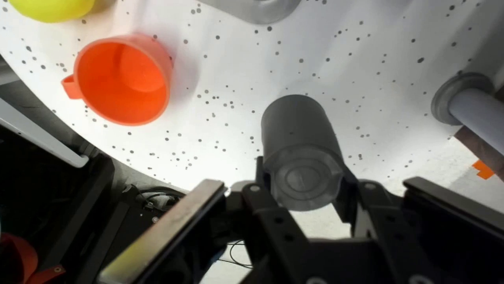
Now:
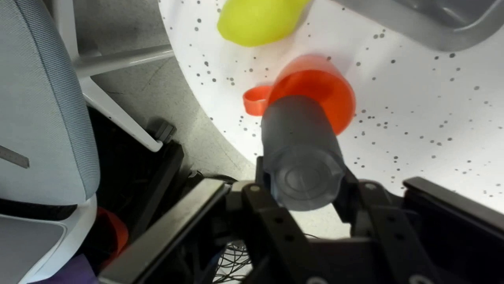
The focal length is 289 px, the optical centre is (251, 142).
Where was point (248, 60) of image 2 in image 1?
[73, 42]
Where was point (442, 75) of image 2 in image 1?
[267, 50]
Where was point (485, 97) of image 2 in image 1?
[311, 69]
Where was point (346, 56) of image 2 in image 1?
[172, 33]
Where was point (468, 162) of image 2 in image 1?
hidden
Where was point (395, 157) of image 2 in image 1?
[251, 138]
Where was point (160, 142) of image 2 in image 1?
[85, 157]
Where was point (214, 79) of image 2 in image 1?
[43, 66]
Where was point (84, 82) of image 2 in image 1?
out of view
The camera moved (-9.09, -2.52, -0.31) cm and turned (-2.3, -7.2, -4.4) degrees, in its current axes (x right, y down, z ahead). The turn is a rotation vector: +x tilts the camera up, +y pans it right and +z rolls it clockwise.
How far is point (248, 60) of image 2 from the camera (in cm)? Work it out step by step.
Same point in image 1: (73, 42)
Lens distortion: small
Without the rotation = (73, 42) rotated by (2.3, 7.2, 4.4) degrees = (125, 24)
Shift in x = 125 − 248 = -123 px
Pixels from centre = 125 − 251 = -126 px
Depth = (focal length × move right − pixels from centre × move ahead) ÷ shift = (289 × (-9.09) − (-126) × (-0.31)) ÷ (-123) = (-2627.01 − 39.06) ÷ (-123) = -2666.07 ÷ (-123) = 21.7 cm
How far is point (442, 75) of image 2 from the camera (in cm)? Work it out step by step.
Same point in image 1: (267, 50)
Lens distortion: small
Without the rotation = (267, 50) rotated by (2.3, 7.2, 4.4) degrees = (312, 38)
Shift in x = 312 − 442 = -130 px
Pixels from centre = 312 − 251 = 61 px
Depth = (focal length × move right − pixels from centre × move ahead) ÷ shift = (289 × (-9.09) − 61 × (-0.31)) ÷ (-130) = (-2627.01 − (-18.91)) ÷ (-130) = -2608.1 ÷ (-130) = 20.1 cm
